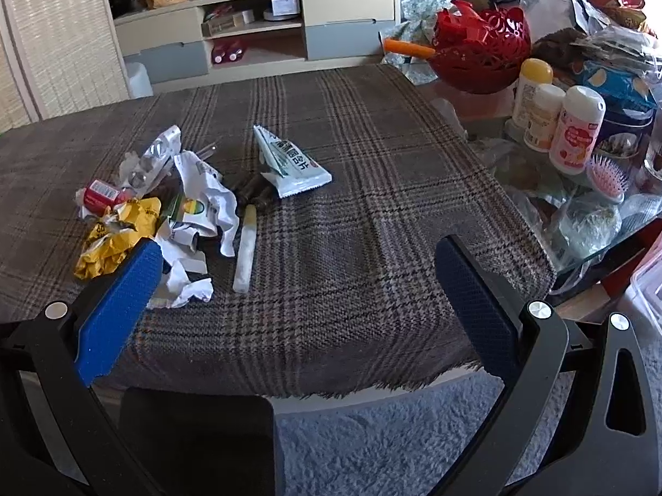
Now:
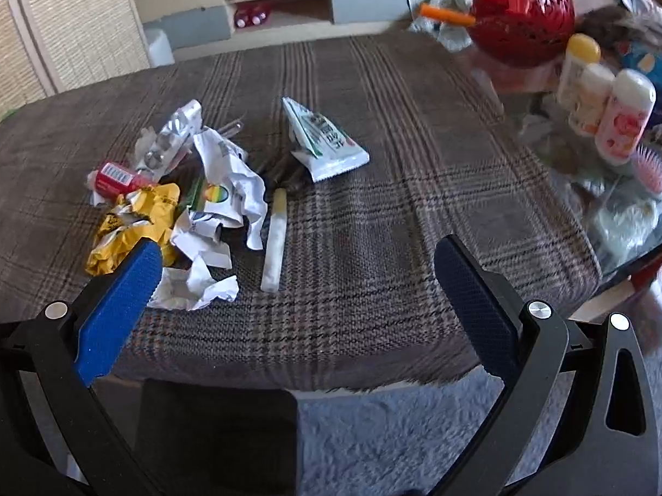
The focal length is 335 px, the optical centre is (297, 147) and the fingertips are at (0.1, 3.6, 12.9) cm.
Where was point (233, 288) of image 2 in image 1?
[208, 288]
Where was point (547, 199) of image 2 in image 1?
[498, 208]
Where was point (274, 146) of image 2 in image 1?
[246, 169]
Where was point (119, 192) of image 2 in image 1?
[106, 205]
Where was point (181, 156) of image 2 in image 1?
[161, 177]
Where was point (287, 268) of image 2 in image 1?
[256, 272]
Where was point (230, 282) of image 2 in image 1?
[205, 283]
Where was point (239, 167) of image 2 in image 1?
[214, 184]
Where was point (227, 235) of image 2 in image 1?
[203, 244]
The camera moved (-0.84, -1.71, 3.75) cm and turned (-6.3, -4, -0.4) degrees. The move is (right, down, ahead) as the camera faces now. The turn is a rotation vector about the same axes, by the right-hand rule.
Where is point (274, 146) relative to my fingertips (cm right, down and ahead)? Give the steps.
In image 1: (246, 169)
Lens distortion: small
Without the rotation = (246, 169) rotated by (6.3, 4, 0.4) degrees = (270, 132)
Shift in y = 132 - 146 = -14 px
Pixels from centre = 132 - 147 = -15 px
Depth = (focal length * move down - pixels from centre * move ahead) / shift = (335 * (-1.71) - (-15) * 3.75) / (-14) = (-572.85 - (-56.25)) / (-14) = -516.6 / (-14) = 36.9 cm
Right of the camera = (x - centre x) * depth / focal length = (274 - 297) * 36.9 / 335 = -2.5 cm
Down from the camera = (y - centre y) * depth / focal length = (146 - 147) * 36.9 / 335 = -0.1 cm
Offset = (right, down, depth) - fingertips = (-2.5, -0.1, 36.9) - (0.1, 3.6, 12.9) = (-2.6, -3.7, 24.0) cm
Would closing now pinch that exact spot? no
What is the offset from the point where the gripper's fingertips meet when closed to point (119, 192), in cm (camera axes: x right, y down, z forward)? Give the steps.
In image 1: (106, 205)
Lens distortion: too large to triangulate
Depth ~ 28.3 cm
Right of the camera ~ -16.8 cm
Down from the camera ~ 4.2 cm
Offset = (right, down, depth) - fingertips = (-16.8, 4.2, 28.3) - (0.1, 3.6, 12.9) = (-16.9, 0.6, 15.4) cm
Would closing now pinch that exact spot? no
